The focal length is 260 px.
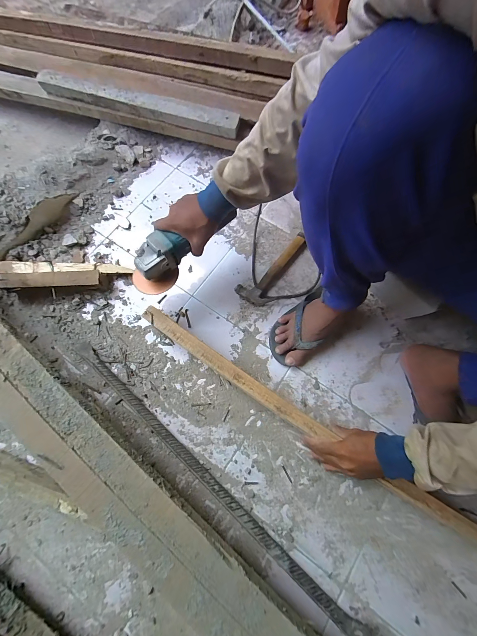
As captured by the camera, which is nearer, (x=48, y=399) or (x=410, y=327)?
(x=48, y=399)

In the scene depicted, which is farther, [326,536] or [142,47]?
[142,47]

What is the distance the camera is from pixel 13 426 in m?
0.44

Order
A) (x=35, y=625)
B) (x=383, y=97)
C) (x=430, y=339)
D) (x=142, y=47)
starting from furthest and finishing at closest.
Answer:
1. (x=142, y=47)
2. (x=430, y=339)
3. (x=35, y=625)
4. (x=383, y=97)

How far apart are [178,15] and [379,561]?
6.171 feet

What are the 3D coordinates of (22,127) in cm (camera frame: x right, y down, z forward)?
(-67.7, -59.8, 81.2)

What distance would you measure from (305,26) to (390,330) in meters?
1.17

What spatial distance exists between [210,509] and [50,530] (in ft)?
1.04

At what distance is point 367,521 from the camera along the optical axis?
0.51 m

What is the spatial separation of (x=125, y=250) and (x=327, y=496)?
747mm

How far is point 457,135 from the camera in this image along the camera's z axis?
17.5 centimetres

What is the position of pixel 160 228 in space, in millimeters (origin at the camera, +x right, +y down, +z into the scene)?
(-151, -174, 504)

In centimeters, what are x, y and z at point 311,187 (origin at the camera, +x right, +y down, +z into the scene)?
(6.9, -12.3, 24.4)

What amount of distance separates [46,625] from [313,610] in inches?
18.36

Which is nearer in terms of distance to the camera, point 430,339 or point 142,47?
point 430,339

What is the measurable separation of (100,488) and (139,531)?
0.304ft

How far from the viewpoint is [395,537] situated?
498mm

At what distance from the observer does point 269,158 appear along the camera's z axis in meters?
0.39

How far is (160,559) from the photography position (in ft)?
1.33

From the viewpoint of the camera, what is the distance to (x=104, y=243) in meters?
0.70

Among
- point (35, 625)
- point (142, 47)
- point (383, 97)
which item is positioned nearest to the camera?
point (383, 97)

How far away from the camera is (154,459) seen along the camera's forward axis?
545 millimetres

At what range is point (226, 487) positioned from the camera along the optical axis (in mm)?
529
